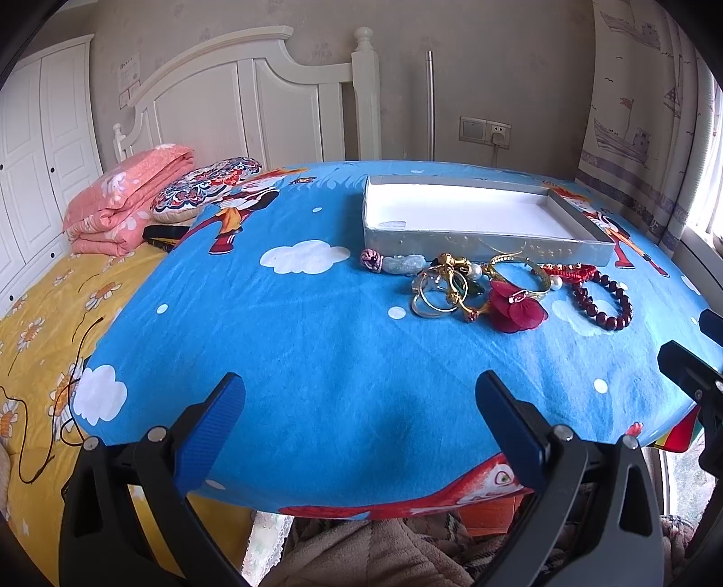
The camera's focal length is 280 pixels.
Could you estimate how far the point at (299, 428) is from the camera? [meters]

approximately 0.134 meters

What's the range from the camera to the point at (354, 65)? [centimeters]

approximately 62.6 centimeters

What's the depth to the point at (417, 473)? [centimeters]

approximately 11.3 centimeters

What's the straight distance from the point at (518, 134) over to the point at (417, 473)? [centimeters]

approximately 97.3 centimeters

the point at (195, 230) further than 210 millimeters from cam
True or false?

true

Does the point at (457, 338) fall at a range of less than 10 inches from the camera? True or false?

true

